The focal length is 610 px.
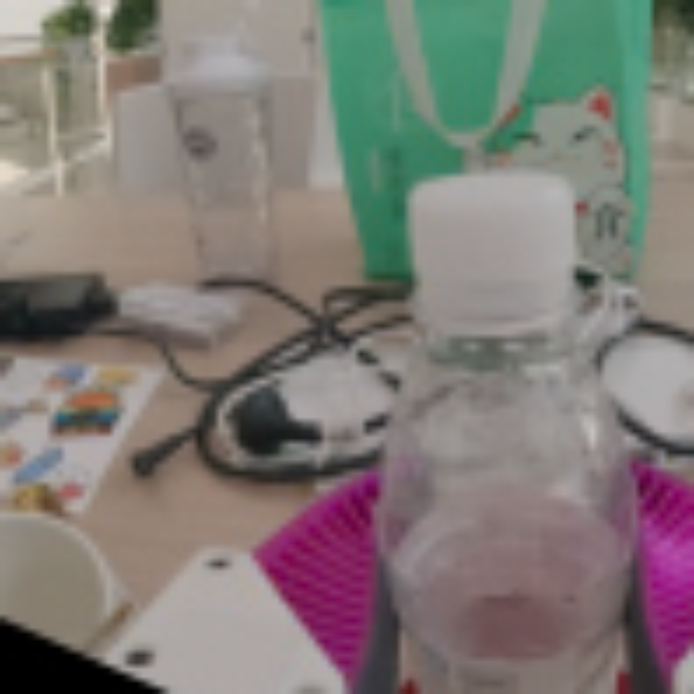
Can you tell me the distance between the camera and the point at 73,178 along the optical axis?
3553mm

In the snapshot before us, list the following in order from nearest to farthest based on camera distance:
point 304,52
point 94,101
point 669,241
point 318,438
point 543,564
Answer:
point 543,564, point 318,438, point 669,241, point 304,52, point 94,101

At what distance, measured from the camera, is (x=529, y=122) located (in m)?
0.399

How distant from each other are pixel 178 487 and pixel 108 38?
3174 mm

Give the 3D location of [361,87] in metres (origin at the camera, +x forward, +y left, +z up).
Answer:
(0.448, -0.005, 0.199)

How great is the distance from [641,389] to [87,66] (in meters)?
3.422

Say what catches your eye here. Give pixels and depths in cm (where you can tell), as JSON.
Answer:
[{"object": "green bag", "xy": [480, 87], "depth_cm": 40.0}, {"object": "white paper cup", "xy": [17, 571]}, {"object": "water bottle", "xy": [501, 480]}]

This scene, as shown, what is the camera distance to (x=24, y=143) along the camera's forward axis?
4263mm

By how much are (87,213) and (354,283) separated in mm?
502

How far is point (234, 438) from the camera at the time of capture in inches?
12.78

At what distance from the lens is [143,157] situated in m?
0.942

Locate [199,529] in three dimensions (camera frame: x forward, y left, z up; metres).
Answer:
(0.281, 0.074, -0.089)

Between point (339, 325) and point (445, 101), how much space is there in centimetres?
18.2

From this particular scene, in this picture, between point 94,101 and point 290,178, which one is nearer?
point 290,178

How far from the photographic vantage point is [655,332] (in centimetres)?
37.5

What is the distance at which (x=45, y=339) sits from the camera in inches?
18.33

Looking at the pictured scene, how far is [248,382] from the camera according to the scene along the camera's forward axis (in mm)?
384

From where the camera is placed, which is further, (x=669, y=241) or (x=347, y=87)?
(x=669, y=241)
